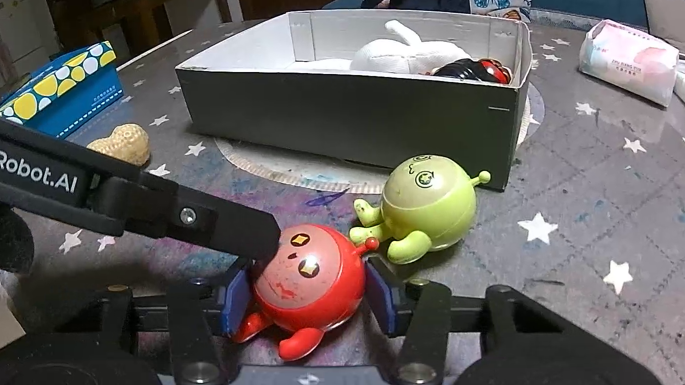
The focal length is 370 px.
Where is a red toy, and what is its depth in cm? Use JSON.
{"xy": [309, 287], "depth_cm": 12.3}
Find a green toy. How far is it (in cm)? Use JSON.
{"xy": [428, 202], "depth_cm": 16.1}
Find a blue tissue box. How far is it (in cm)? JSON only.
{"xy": [66, 92], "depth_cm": 42.3}
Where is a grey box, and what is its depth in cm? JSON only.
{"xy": [243, 88], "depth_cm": 27.7}
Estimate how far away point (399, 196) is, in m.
0.170
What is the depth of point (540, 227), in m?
0.186
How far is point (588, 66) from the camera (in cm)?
32.0
